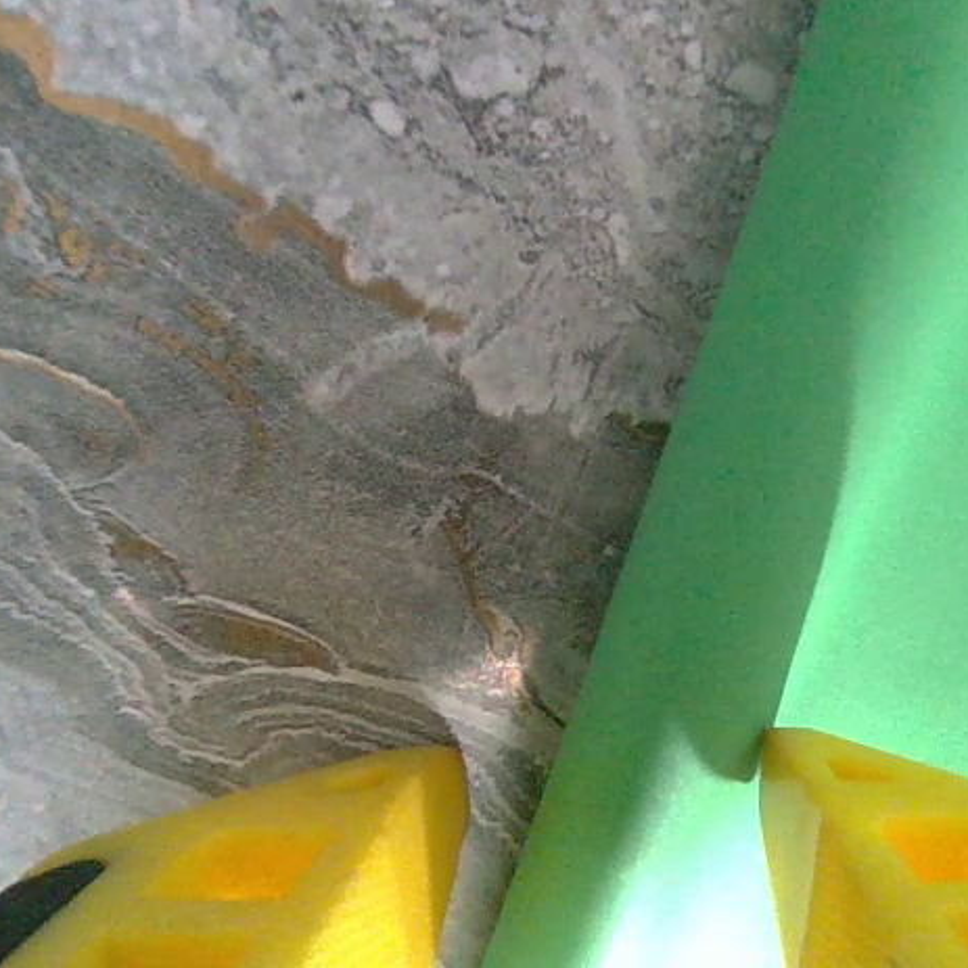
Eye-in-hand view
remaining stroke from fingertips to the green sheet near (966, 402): 8 mm
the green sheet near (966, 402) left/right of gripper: right
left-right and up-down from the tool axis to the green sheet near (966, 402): right: 36 mm; up: 42 mm
